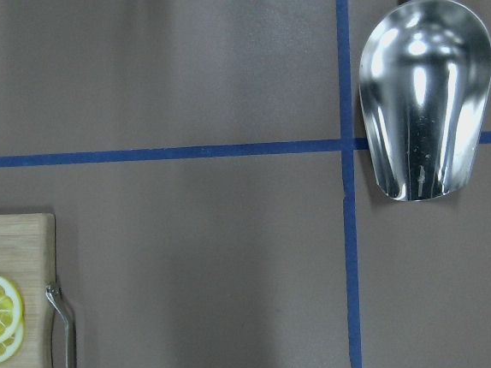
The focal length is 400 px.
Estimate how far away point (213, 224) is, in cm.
34.6
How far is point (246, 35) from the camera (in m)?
0.348
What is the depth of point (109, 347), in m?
0.350
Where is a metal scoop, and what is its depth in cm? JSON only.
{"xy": [427, 66], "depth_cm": 30.6}
